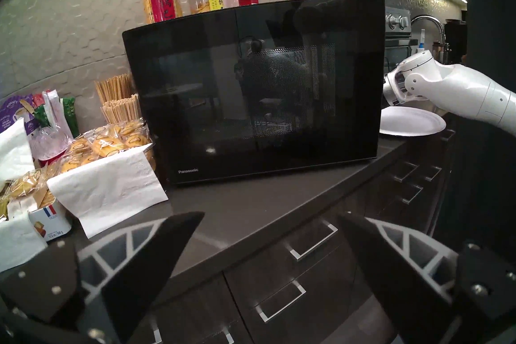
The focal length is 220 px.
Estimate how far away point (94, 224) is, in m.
0.340
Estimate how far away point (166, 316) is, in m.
0.287
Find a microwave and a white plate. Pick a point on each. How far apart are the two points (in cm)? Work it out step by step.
Microwave: at (270, 87), depth ~ 36.1 cm
White plate: at (399, 121), depth ~ 62.3 cm
Gap across the image ~ 39.2 cm
Depth gap = 62.3 - 36.1 = 26.2 cm
Straight-line distance = sqrt(gap across the image**2 + depth gap**2) = sqrt(39.2**2 + 26.2**2) = 47.1 cm
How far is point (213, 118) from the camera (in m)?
0.379
